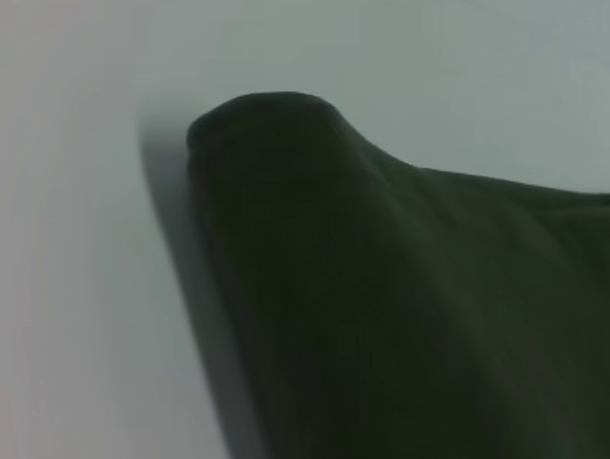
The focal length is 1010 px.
Looking at this photo, what's the depth of the point at <414, 378>, in centimetres?
21.5 cm
Looking at this photo, what's the depth of the point at <359, 333>, in centimetres?
21.9 cm
Looking at this photo, what's the depth of the point at <88, 153>, in centimetres?
23.3 cm
Looking at this photo, what's the depth of the point at <27, 315>, in centimetres?
20.2 cm
Looking at this photo, what's the depth of the point at <78, 190>, in centimetres?
22.6 cm
Looking at this photo, what's the depth of the point at <595, 160>, in centimetres?
41.5 cm
Where along the depth axis is the point at <497, 157>, counting from the camera, in centimetres?
36.0 cm
Give an estimate of the distance between the point at <88, 153> and the point at <78, 190>. Give it in centimetres.
1.1 cm
